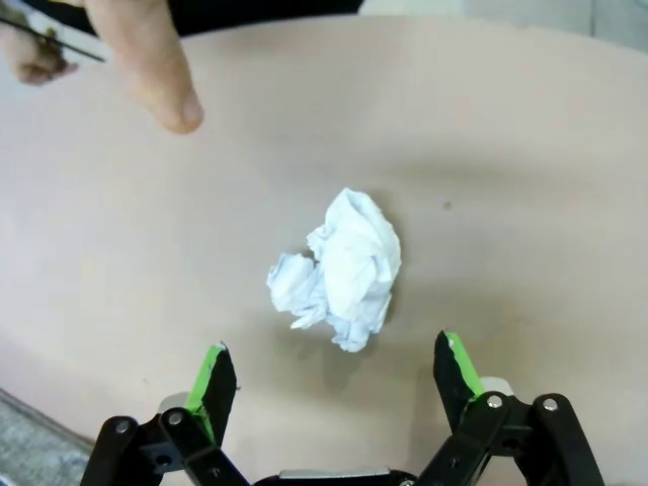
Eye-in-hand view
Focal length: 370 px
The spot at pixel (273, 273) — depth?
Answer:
0.158m
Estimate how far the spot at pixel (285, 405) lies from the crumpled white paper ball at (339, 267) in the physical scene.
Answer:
0.089m
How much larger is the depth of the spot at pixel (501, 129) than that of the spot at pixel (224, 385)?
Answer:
0.023m
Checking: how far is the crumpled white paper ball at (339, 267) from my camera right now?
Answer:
0.137m
